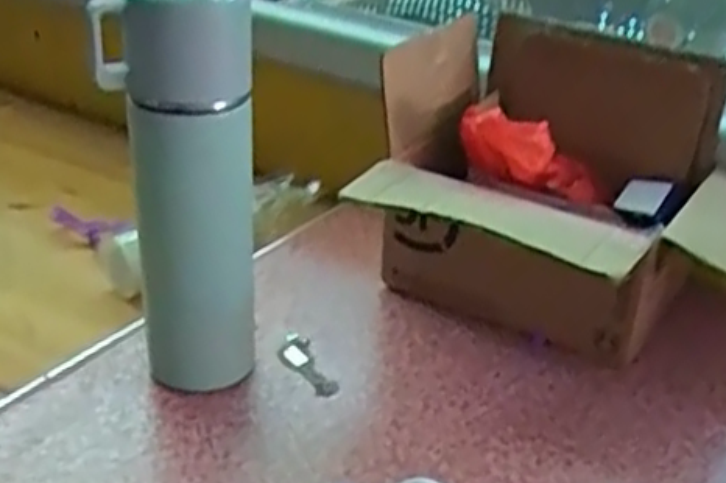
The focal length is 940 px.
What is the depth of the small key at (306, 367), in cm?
62.5
